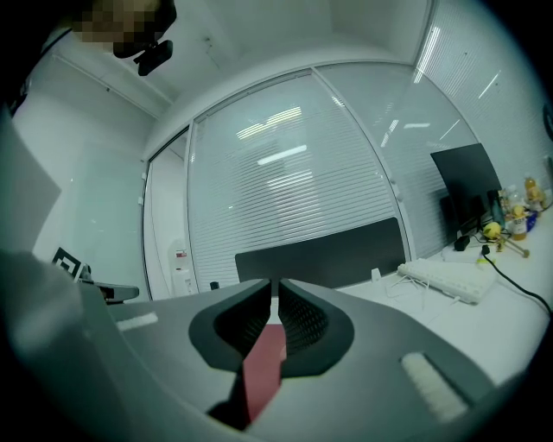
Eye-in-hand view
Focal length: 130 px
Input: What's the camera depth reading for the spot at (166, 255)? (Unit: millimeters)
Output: I'd say 1503 mm.
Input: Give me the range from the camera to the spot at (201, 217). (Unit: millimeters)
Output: Around 795 mm.
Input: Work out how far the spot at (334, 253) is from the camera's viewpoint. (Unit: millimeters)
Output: It's 512 mm away.
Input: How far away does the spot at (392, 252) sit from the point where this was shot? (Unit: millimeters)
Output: 442 mm.
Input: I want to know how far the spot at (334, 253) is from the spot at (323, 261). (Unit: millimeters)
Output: approx 58 mm
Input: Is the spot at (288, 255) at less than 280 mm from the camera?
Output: No.
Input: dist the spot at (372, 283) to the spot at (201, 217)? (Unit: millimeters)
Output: Close to 999 mm.
